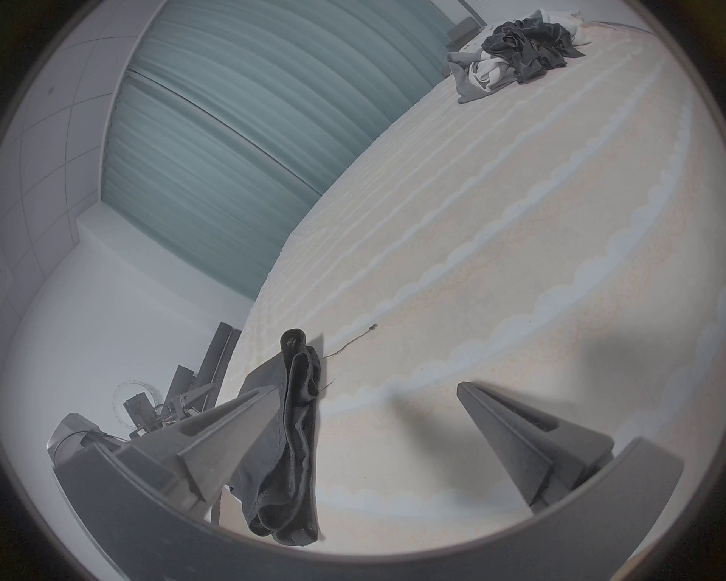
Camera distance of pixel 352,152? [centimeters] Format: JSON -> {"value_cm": 129.3}
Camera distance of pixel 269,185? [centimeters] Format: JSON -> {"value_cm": 142.9}
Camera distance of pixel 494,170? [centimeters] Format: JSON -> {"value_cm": 15.7}
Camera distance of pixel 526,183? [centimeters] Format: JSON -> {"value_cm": 12.2}
